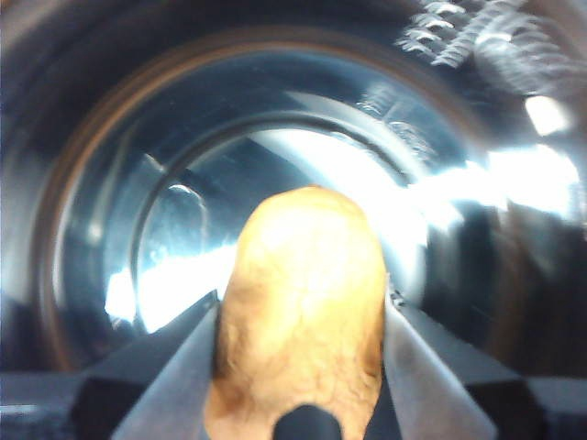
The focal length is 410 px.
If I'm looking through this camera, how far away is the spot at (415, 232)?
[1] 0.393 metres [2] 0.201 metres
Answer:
2
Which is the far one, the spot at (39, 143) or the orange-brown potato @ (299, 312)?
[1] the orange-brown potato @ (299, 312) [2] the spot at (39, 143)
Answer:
2
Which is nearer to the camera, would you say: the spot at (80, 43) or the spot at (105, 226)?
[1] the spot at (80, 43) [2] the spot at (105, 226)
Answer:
1
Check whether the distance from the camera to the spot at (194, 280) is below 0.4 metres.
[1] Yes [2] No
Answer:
1
